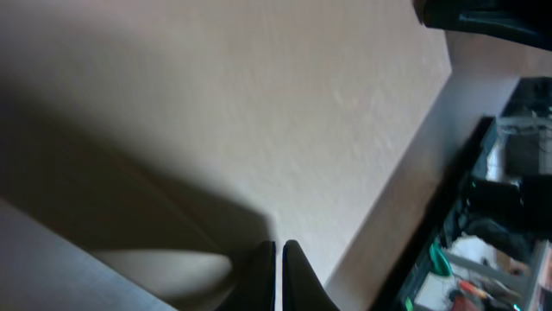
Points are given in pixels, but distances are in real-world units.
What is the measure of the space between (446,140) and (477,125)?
0.519 ft

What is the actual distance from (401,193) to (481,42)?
36.4 centimetres

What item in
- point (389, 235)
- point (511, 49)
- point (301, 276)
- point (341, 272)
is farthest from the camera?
point (511, 49)

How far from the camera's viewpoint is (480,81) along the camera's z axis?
0.537 m

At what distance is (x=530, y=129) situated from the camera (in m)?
2.844

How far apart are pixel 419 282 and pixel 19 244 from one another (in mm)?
447

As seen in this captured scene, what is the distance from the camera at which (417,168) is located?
39.7cm

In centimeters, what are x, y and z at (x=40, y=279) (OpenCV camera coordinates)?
(-11.7, 6.0, 13.6)

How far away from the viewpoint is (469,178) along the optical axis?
1.501 feet

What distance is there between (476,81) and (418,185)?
0.274 meters

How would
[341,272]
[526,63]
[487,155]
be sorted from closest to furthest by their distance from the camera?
[341,272]
[487,155]
[526,63]

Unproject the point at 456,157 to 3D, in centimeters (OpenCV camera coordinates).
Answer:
(31.9, 0.2, 49.8)

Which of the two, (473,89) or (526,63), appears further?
(526,63)

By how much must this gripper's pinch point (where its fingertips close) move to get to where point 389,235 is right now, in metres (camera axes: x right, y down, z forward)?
(0.147, 0.070, 0.272)

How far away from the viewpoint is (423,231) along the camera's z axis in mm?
419

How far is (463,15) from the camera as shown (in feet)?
0.471

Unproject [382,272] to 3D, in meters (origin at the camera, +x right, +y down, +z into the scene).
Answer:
(0.137, 0.153, 0.367)

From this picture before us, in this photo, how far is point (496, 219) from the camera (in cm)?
42.7

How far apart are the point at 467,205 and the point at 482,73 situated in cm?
27.2

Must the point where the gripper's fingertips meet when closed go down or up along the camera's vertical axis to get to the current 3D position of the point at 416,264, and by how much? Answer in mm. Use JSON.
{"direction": "down", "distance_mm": 118}

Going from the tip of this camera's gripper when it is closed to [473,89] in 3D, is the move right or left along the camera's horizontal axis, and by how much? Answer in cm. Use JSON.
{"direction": "right", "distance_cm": 36.1}

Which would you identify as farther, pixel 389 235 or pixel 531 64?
pixel 531 64

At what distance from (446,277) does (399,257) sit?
0.097 meters

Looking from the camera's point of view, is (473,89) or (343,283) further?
(473,89)

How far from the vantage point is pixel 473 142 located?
0.546 metres

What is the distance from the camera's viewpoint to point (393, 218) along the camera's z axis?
0.369 m

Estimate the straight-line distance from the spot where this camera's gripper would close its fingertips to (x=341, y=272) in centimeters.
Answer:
24.0
